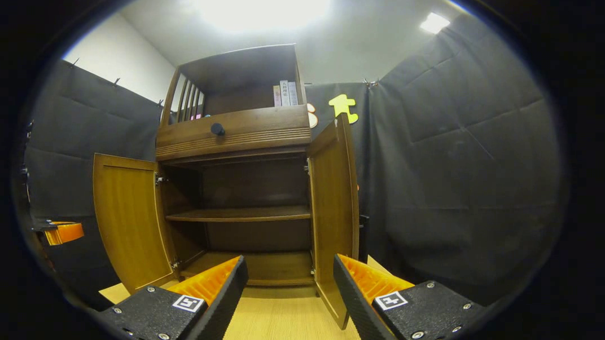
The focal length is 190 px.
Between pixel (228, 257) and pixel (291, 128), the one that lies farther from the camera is pixel (228, 257).
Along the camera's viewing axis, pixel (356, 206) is 24.5 centimeters out.
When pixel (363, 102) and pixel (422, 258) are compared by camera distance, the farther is pixel (363, 102).
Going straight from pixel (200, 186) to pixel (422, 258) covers 115.7 centimeters.
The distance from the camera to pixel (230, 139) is 50.9 centimeters.
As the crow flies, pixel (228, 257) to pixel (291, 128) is 68.9 centimeters.
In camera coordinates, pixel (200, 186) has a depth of 79.0 centimeters.
